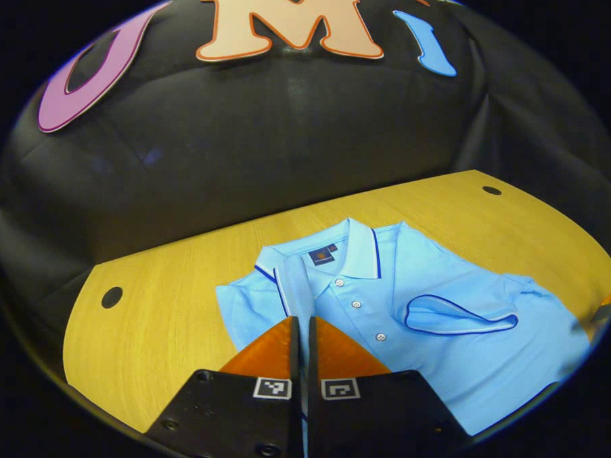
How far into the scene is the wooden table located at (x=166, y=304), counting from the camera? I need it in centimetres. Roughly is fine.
Approx. 23 cm
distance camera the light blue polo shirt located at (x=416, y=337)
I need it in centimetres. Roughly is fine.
Approx. 15 cm
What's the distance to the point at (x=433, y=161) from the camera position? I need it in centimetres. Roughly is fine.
Approx. 44 cm
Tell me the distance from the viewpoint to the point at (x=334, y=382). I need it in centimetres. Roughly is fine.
Approx. 6 cm
